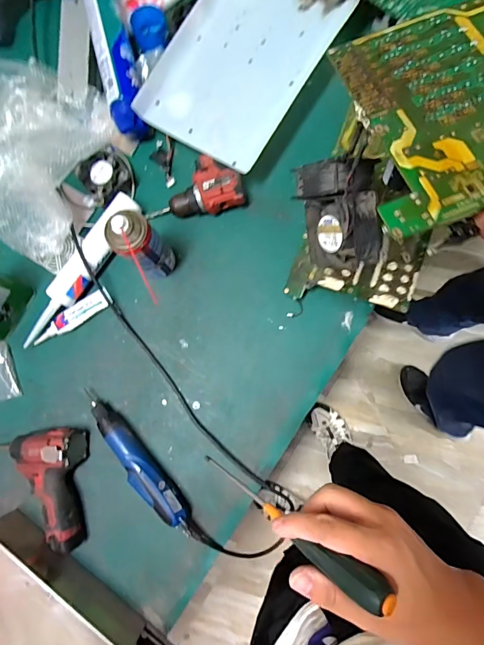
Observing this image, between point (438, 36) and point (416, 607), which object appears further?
point (438, 36)

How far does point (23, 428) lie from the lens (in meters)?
0.661

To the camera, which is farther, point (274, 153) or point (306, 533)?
point (274, 153)

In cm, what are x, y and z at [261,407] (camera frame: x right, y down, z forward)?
(3.3, 14.3, 64.6)

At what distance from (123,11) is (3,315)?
59.3cm

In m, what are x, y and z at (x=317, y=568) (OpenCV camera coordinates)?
(0.055, 0.181, 0.282)

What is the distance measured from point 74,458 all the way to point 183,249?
39.7cm

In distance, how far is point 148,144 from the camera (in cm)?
72.6

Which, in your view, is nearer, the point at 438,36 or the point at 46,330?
the point at 438,36

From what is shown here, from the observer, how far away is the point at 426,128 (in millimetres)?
312

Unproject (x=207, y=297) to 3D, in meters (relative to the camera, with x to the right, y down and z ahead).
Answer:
(-0.061, -0.044, 0.680)

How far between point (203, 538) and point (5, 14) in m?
1.025

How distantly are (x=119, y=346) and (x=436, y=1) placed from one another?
31.09 inches

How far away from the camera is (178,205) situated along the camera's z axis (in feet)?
2.211

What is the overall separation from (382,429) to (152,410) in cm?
95.2

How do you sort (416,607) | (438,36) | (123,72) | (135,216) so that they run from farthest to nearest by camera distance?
(123,72), (135,216), (438,36), (416,607)

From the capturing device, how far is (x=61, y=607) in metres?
0.550

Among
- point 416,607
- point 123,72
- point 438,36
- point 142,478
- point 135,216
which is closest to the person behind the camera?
point 416,607

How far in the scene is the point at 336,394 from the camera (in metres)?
1.346

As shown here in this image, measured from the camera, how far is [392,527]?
280mm

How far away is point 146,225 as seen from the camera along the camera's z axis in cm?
54.8

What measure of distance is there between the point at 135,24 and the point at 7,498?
2.953ft

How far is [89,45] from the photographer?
2.359 ft
